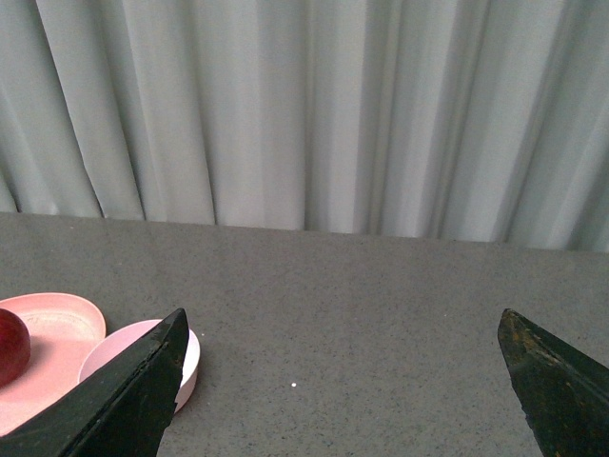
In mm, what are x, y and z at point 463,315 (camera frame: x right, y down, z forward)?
(223, 116, 529)

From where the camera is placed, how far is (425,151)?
2.097 feet

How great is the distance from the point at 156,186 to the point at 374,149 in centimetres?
41.2

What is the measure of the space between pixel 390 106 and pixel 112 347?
21.29 inches

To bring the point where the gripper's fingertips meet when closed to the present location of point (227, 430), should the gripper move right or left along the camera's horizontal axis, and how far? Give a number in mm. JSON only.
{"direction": "left", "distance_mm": 86}

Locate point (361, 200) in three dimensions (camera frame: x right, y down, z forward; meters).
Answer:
(0.103, -0.060, 0.696)

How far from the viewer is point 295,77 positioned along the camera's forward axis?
592 millimetres

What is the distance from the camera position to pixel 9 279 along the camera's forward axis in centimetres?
59.7

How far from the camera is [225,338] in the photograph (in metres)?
0.490

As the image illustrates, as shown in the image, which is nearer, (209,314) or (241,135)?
(209,314)

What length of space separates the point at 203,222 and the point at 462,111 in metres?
0.513

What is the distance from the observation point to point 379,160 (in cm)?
67.9

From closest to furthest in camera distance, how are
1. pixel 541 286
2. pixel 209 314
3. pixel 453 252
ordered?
pixel 209 314 → pixel 541 286 → pixel 453 252

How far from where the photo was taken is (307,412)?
1.310ft

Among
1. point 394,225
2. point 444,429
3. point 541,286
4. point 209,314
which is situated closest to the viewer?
point 444,429

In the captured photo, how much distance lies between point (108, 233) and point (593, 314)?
0.813 m

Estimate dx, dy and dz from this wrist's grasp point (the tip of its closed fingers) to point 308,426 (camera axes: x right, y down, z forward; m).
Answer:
(-0.004, 0.175, 0.286)

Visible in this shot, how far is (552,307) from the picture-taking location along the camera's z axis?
0.546 meters

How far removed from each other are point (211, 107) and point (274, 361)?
0.422 m

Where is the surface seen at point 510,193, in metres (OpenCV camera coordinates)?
(0.364, -0.070, 0.667)

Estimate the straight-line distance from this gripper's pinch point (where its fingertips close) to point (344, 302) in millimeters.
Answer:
462

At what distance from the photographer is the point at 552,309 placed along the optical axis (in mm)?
542

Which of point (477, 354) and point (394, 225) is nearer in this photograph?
point (477, 354)

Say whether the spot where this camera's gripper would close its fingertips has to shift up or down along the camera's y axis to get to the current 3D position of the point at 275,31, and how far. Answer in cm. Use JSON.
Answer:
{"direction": "up", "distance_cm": 31.7}

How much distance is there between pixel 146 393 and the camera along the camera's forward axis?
78mm

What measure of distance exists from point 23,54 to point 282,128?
1.385ft

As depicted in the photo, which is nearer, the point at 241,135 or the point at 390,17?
the point at 390,17
